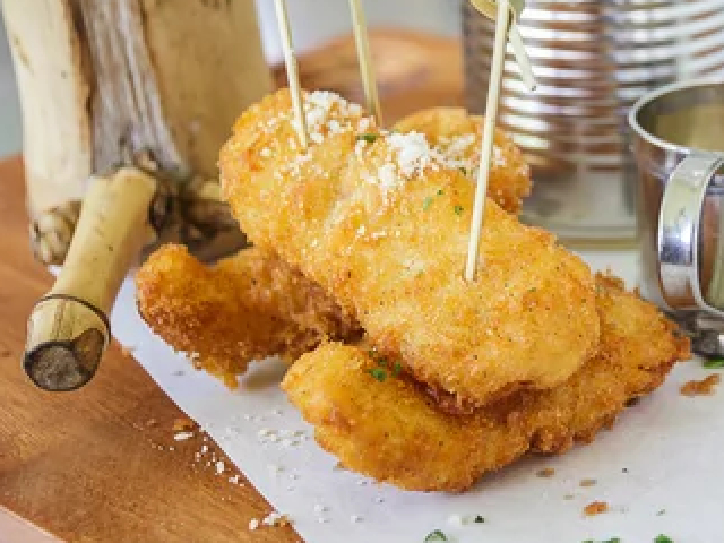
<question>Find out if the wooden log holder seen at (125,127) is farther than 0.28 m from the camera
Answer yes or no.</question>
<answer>Yes</answer>
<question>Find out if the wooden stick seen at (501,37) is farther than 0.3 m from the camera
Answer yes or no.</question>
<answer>Yes</answer>
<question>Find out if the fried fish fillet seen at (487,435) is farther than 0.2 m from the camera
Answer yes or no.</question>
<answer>Yes</answer>
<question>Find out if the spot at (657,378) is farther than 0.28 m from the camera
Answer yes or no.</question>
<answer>Yes</answer>
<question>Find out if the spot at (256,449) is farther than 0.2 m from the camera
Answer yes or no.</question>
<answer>Yes</answer>
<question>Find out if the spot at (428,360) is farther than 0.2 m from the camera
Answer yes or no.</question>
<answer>Yes</answer>
